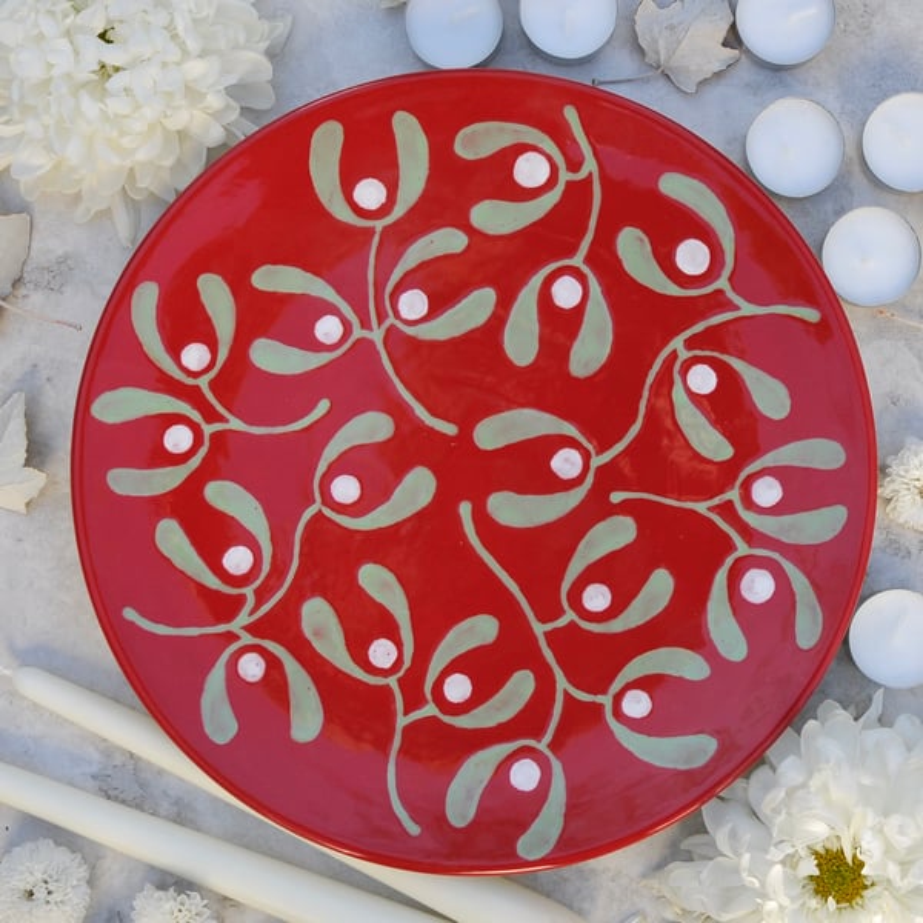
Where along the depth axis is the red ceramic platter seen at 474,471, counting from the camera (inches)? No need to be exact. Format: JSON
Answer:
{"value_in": 30}
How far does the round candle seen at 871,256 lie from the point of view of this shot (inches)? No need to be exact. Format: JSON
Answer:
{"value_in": 30}
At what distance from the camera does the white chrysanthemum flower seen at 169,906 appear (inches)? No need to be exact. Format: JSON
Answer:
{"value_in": 31}
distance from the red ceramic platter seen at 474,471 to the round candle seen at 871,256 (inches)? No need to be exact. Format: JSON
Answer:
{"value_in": 7}
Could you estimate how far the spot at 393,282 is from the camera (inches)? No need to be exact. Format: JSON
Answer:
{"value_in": 30}
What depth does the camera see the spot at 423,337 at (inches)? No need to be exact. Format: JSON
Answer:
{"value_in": 30}
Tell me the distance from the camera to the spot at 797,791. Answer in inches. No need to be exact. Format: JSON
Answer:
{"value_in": 29}
